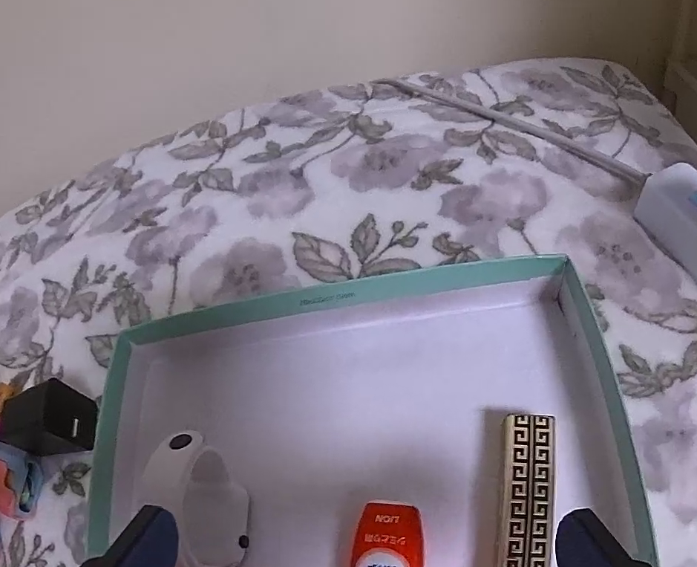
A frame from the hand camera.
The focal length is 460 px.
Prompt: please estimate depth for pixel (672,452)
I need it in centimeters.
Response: Roughly 15.7 cm.

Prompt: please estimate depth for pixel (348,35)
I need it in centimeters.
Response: Roughly 36.9 cm.

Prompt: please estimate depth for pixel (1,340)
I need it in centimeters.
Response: Roughly 29.4 cm.

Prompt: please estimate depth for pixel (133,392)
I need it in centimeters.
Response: Roughly 22.0 cm.

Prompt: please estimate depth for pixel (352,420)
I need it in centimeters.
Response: Roughly 19.7 cm.

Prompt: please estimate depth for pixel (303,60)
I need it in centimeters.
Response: Roughly 38.2 cm.

